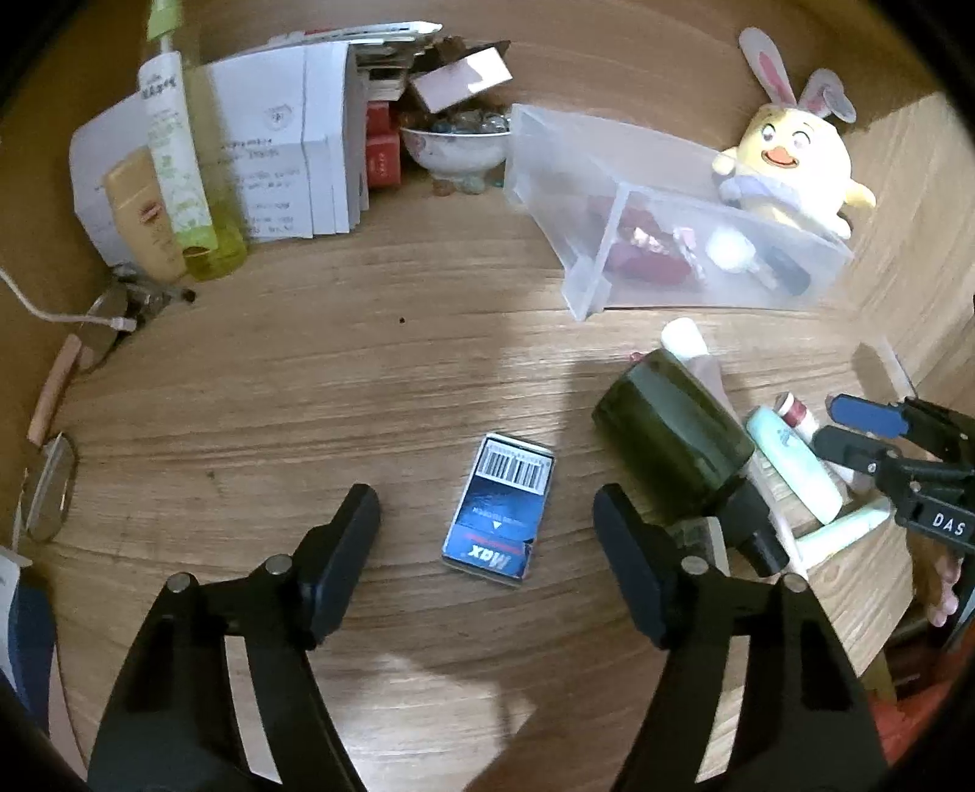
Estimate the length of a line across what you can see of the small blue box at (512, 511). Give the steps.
True span ≈ 2.7 cm
Opposite edges: (462, 497), (540, 519)
Span in the image = sqrt((540 - 462)^2 + (519 - 497)^2) = 81 px
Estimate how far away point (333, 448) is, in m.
0.136
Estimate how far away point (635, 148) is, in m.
0.251
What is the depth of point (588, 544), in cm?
12.2
